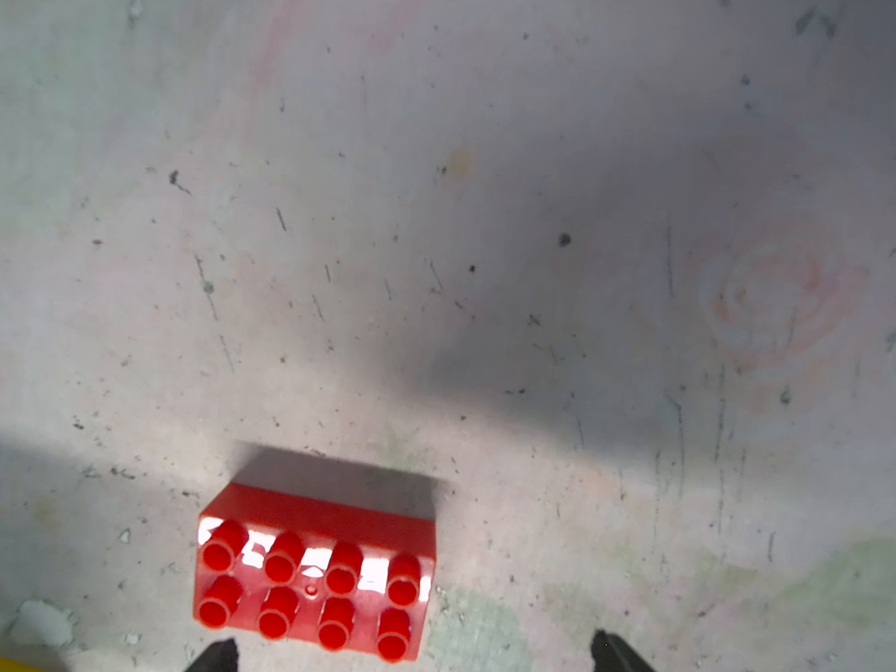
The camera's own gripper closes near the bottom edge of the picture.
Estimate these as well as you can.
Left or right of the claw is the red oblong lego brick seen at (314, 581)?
Pretty sure it's left.
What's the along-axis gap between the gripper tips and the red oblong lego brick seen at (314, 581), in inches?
Approximately 1.0 in.
